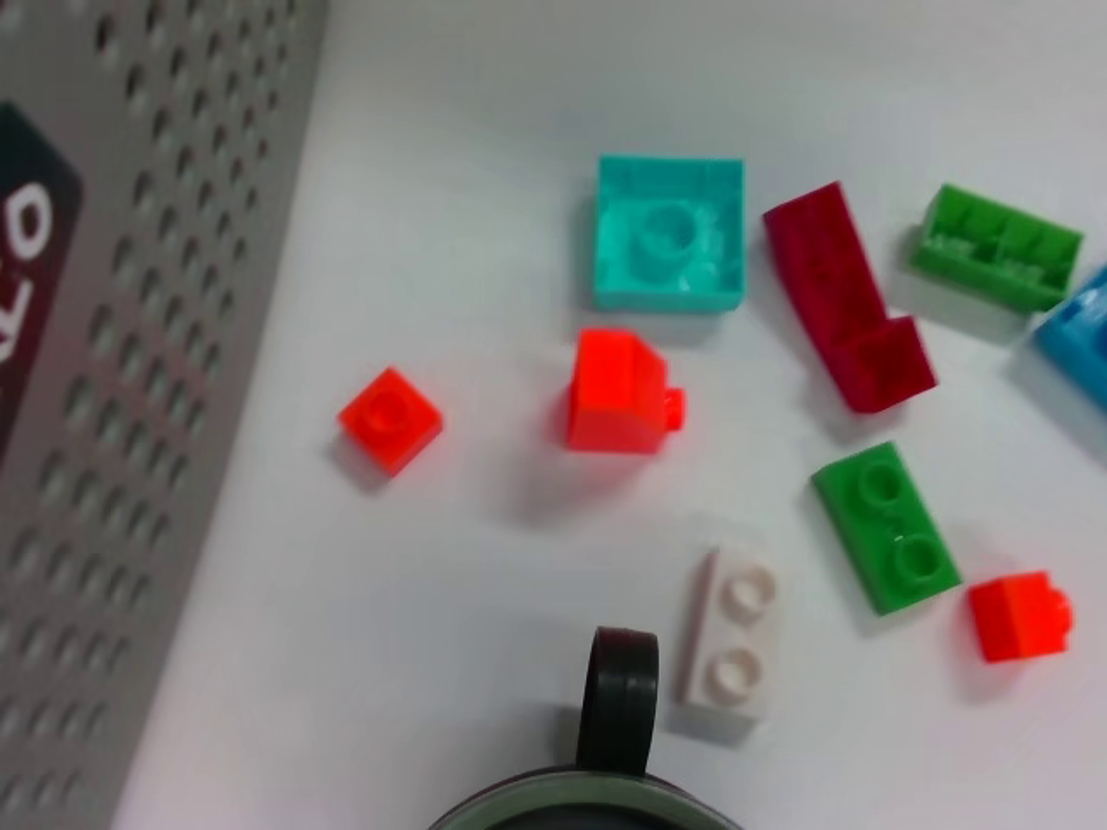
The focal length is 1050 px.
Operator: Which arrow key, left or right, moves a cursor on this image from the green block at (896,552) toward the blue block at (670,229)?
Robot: Left
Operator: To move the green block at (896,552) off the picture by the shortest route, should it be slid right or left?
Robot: Right
